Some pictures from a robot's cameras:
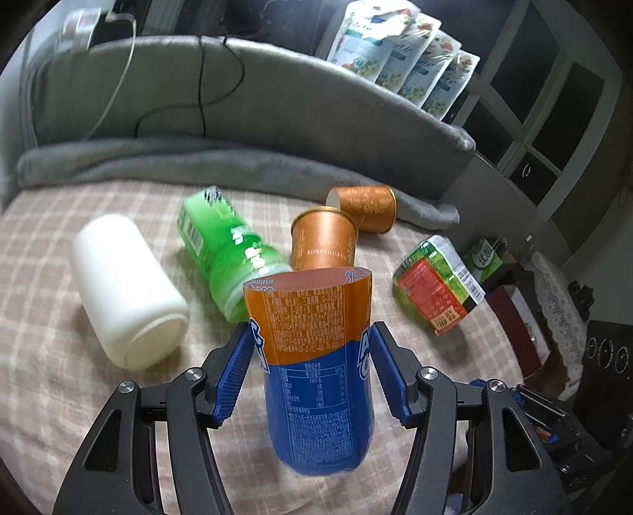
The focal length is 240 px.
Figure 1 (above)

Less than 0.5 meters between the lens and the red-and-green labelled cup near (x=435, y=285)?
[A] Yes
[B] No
A
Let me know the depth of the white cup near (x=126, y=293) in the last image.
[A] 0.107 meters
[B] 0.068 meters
A
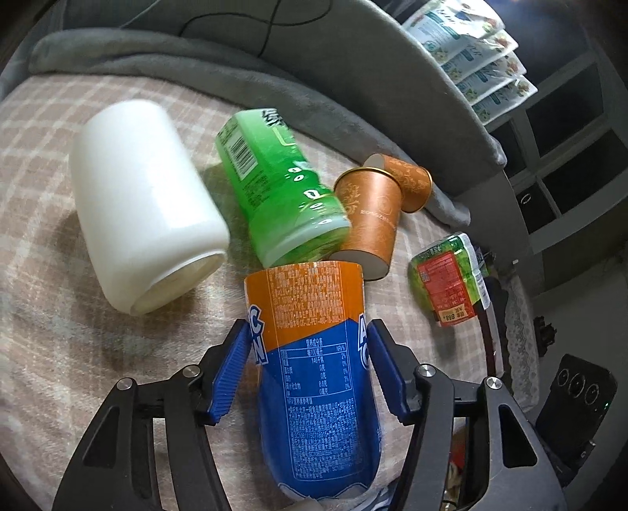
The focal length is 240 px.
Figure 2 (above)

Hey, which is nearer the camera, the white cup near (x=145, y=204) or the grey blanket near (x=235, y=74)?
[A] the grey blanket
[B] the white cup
B
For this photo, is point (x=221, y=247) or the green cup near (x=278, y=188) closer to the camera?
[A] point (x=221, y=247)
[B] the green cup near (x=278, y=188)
A
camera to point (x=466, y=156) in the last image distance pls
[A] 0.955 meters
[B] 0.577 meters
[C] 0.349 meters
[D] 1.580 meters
C
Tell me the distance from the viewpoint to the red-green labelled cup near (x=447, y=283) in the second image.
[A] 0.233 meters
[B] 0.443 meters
A
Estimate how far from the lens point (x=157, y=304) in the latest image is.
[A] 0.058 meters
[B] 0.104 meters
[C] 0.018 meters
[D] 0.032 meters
B
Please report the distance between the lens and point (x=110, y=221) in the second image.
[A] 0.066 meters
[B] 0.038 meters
A
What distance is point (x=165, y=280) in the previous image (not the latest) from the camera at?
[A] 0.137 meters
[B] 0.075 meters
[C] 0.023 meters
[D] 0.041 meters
A
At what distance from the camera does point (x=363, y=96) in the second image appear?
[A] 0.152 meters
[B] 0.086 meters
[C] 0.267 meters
C
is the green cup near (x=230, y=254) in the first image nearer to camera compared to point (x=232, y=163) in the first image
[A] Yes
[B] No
A
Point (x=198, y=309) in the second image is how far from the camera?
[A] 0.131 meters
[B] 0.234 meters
A
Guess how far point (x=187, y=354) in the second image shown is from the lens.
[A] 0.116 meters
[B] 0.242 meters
A
